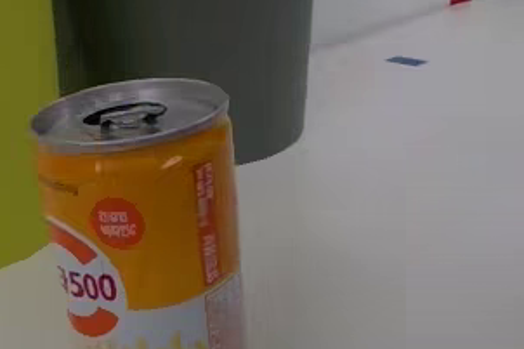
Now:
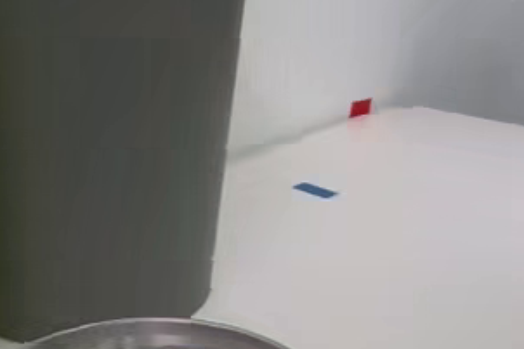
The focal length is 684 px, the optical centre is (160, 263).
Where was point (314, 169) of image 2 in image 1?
[408, 46]
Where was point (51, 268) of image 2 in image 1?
hidden
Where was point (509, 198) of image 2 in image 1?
out of view
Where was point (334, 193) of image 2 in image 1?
[420, 62]
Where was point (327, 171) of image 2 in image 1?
[420, 48]
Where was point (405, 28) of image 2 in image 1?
out of view
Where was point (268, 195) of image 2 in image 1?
[361, 68]
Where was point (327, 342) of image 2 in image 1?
[398, 161]
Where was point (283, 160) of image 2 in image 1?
[379, 42]
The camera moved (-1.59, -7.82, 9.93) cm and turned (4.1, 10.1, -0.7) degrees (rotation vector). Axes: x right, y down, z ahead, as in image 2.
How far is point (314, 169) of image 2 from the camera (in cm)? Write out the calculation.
Match in image 1: (408, 46)
Lens distortion: small
Corrected for the turn = (408, 46) rotated by (-4.1, -10.1, 0.7) degrees = (277, 110)
Shift in y = 110 - 169 = -59 px
Pixels from centre = 110 - 263 = -153 px
Depth = (focal length × move down - pixels from centre × move ahead) / shift = (684 × (-7.82) - (-153) × 9.93) / (-59) = (-5348.88 - (-1519.29)) / (-59) = -3829.59 / (-59) = 64.9 cm
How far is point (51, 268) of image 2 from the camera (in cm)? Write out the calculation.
Match in image 1: hidden, so can't triangulate
Estimated depth ≈ 35.7 cm
